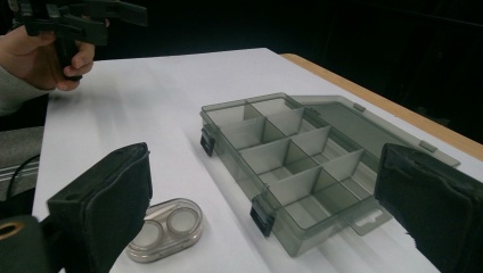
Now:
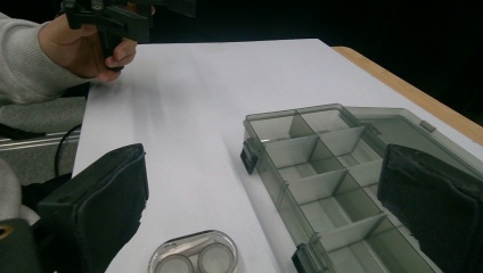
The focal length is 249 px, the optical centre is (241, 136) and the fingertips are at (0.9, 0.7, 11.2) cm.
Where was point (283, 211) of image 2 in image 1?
[240, 180]
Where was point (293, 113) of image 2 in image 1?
[244, 102]
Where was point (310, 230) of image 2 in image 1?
[261, 184]
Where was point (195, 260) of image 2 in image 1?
[164, 223]
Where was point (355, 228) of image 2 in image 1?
[298, 179]
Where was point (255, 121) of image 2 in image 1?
[211, 111]
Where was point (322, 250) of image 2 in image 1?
[273, 197]
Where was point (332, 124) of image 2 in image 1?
[280, 111]
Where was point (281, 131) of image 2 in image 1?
[236, 120]
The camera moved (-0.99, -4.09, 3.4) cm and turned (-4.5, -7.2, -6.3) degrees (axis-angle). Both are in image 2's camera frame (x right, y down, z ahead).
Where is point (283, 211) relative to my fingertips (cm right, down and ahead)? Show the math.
Match in image 1: (240, 180)
Lens distortion: small
Without the rotation = (240, 180) rotated by (4.5, 7.2, 6.3) degrees = (267, 162)
Shift in y = 162 - 211 = -49 px
Pixels from centre = 162 - 136 = 26 px
Depth = (focal length * move down - pixels from centre * move ahead) / shift = (249 * (-4.09) - 26 * 3.4) / (-49) = (-1018.41 - 88.4) / (-49) = -1106.81 / (-49) = 22.6 cm
Right of the camera = (x - centre x) * depth / focal length = (283 - 241) * 22.6 / 249 = 3.8 cm
Down from the camera = (y - centre y) * depth / focal length = (211 - 136) * 22.6 / 249 = 6.8 cm
Offset = (right, down, depth) - fingertips = (3.8, 6.8, 22.6) - (0.9, 0.7, 11.2) = (2.9, 6.1, 11.4) cm
Would closing now pinch that exact spot? no
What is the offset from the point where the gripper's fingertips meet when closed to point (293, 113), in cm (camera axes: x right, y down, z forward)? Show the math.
Match in image 1: (244, 102)
Lens distortion: small
Without the rotation = (244, 102) rotated by (4.5, 7.2, 6.3) degrees = (281, 84)
Shift in y = 84 - 113 = -29 px
Pixels from centre = 84 - 136 = -52 px
Depth = (focal length * move down - pixels from centre * move ahead) / shift = (249 * (-4.09) - (-52) * 3.4) / (-29) = (-1018.41 - (-176.8)) / (-29) = -841.61 / (-29) = 29.0 cm
Right of the camera = (x - centre x) * depth / focal length = (293 - 241) * 29.0 / 249 = 6.1 cm
Down from the camera = (y - centre y) * depth / focal length = (113 - 136) * 29.0 / 249 = -2.7 cm
Offset = (right, down, depth) - fingertips = (6.1, -2.7, 29.0) - (0.9, 0.7, 11.2) = (5.2, -3.4, 17.8) cm
Would closing now pinch that exact spot? no
